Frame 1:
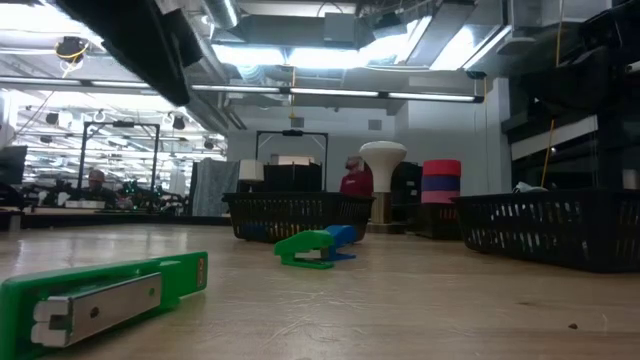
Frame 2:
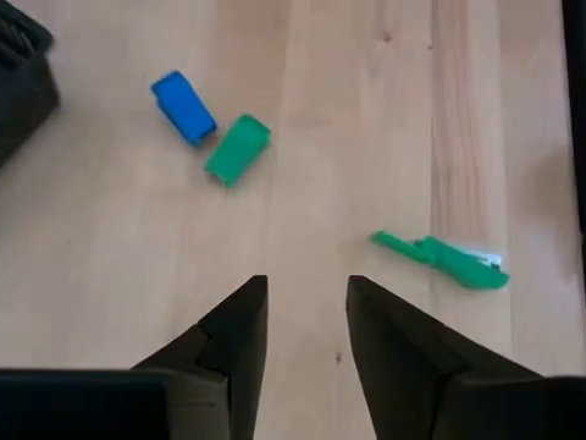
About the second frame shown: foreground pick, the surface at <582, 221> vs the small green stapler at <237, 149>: small green stapler at <237, 149>
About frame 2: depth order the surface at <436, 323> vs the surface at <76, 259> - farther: surface at <76, 259>
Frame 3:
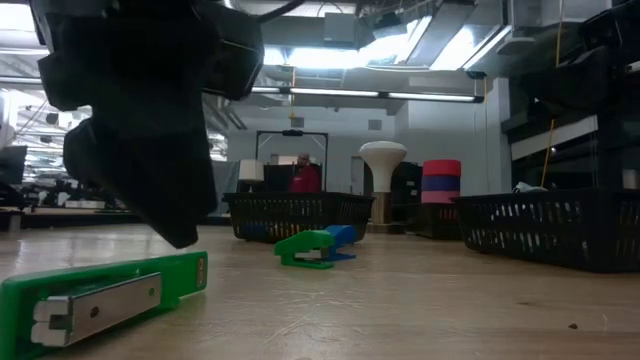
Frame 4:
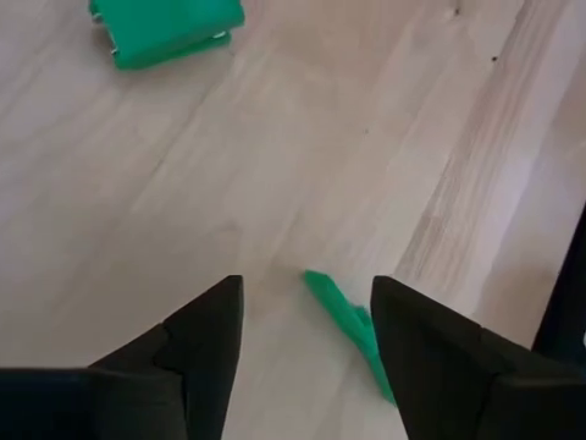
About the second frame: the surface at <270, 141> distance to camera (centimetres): 23
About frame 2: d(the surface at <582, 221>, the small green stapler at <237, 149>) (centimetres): 22
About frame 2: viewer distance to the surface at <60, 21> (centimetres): 23
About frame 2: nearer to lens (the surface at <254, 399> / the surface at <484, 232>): surface at <254, 399>
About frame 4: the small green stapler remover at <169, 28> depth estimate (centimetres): 10
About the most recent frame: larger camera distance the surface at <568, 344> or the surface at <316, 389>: surface at <568, 344>
